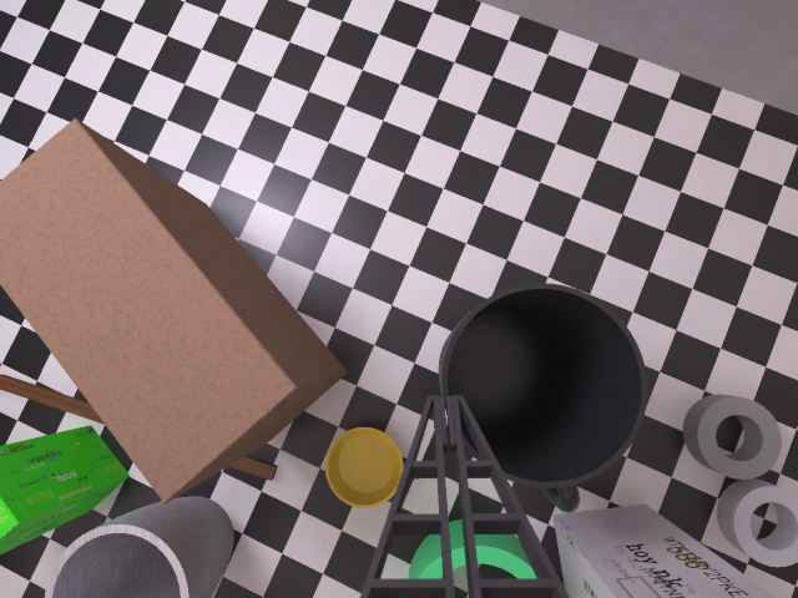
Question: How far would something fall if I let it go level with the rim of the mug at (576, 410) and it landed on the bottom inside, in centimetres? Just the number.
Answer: 12.9

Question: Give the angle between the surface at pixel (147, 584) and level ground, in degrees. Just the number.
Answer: 78

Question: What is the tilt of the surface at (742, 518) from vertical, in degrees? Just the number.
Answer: 90

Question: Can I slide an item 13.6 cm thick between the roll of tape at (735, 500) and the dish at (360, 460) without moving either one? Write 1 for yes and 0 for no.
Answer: 1

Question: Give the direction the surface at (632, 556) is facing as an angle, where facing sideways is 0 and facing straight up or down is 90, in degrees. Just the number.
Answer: 0

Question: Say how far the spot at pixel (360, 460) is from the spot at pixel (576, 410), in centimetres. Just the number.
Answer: 16.3

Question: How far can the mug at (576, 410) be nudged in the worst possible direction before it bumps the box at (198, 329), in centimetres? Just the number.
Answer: 6.9

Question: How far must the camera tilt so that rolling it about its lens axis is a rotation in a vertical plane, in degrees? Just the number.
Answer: 83

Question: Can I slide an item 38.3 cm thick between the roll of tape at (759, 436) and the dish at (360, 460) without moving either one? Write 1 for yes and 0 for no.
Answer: 0

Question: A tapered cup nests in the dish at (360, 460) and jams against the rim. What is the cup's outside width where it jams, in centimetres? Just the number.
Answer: 5.4

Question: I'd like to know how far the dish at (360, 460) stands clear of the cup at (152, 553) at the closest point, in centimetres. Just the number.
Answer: 8.1

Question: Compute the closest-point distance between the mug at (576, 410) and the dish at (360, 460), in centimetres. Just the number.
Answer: 4.8

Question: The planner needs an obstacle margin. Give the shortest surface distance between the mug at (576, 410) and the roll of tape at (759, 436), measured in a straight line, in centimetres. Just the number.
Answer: 9.3

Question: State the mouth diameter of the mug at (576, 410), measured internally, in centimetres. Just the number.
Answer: 9.4

